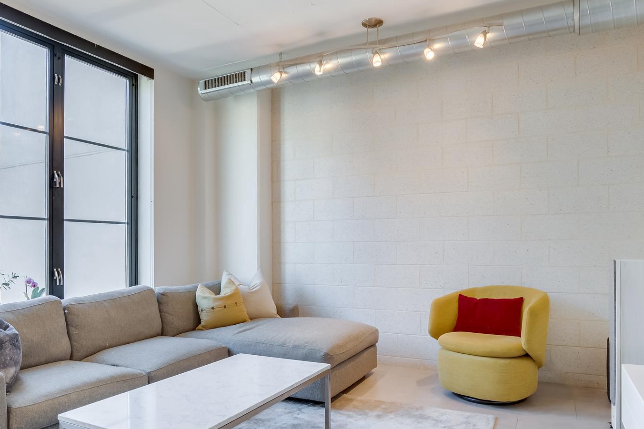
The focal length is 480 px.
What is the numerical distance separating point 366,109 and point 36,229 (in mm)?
3118

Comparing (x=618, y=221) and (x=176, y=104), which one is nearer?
(x=618, y=221)

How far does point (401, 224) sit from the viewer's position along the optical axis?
4630 mm

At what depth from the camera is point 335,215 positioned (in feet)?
16.2

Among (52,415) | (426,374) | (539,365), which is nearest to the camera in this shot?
(52,415)

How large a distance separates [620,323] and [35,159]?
4306 millimetres

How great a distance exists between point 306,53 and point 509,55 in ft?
5.97

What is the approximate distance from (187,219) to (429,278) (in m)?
2.61

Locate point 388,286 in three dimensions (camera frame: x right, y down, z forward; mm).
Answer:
(641, 705, 4652)

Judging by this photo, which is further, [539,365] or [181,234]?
[181,234]

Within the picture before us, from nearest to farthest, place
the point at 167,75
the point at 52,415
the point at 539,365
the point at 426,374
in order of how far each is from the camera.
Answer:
the point at 52,415, the point at 539,365, the point at 426,374, the point at 167,75

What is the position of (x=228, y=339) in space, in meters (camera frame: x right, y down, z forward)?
(-0.74, 0.99, 3.73)

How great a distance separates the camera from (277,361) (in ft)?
10.0

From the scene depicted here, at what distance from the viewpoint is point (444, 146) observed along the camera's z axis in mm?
4493

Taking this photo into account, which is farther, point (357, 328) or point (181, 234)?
point (181, 234)

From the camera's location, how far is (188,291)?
4.30 metres

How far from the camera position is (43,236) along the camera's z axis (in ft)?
12.7

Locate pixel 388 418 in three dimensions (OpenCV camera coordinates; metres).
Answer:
(0.44, 1.36, 3.12)

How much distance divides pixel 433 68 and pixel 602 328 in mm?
2652

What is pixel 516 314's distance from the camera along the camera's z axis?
3692mm

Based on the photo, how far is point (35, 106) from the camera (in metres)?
3.90

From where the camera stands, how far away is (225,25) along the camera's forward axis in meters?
4.12

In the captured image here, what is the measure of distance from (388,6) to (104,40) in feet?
8.12
